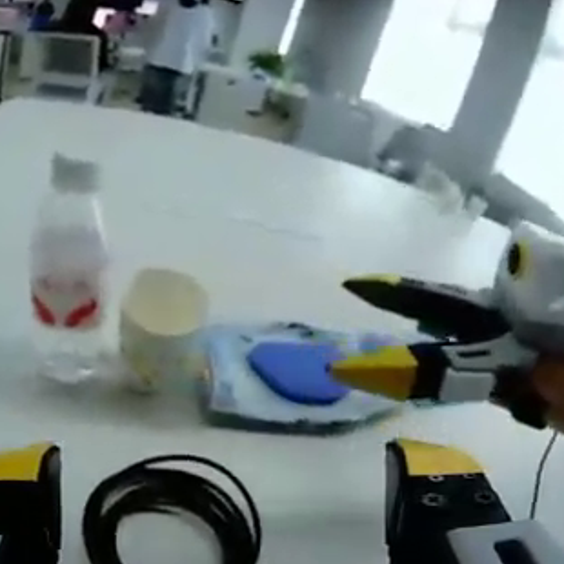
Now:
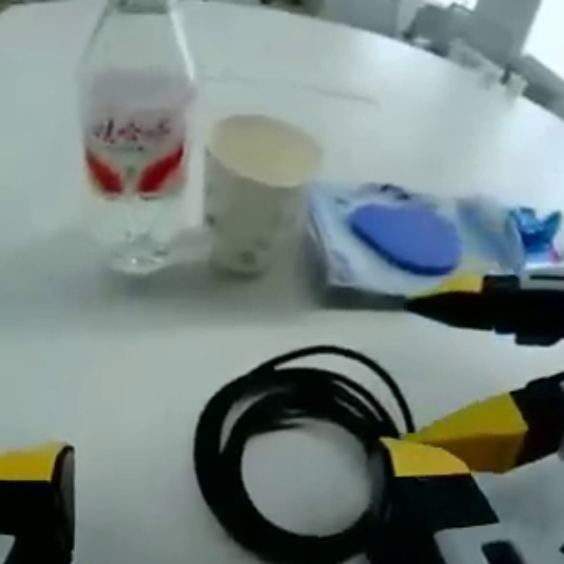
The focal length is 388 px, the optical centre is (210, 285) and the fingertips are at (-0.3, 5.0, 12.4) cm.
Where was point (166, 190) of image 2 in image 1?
[85, 326]
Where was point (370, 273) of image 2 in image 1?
[254, 401]
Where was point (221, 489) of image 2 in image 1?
[100, 550]
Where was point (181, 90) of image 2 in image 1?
[97, 258]
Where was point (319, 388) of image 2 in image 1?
[186, 486]
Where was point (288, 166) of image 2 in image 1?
[178, 318]
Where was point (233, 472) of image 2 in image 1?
[110, 537]
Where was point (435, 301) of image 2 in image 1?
[314, 427]
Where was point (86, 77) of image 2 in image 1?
[35, 235]
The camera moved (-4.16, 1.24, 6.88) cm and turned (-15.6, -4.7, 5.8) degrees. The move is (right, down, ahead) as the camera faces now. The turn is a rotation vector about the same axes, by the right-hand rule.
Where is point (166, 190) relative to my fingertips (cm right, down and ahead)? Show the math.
Match in image 1: (85, 326)
Lens distortion: too large to triangulate
Depth ≈ 18.5 cm
Right of the camera ≈ -2.2 cm
Down from the camera ≈ -4.7 cm
From the fingertips = (right, down, depth) - fingertips = (-2.2, -4.7, 18.5) - (-0.3, 5.0, 12.4) = (-1.9, -9.7, 6.1) cm
Is that point where the fingertips would close? no
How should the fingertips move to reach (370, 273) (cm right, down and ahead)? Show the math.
Match in image 1: (254, 401)
Lens distortion: too large to triangulate
Depth ≈ 24.2 cm
Right of the camera ≈ 10.6 cm
Down from the camera ≈ -0.8 cm
From the fingertips = (right, down, depth) - fingertips = (10.6, -0.8, 24.2) - (-0.3, 5.0, 12.4) = (10.9, -5.8, 11.8) cm
Is that point where the fingertips would close? no
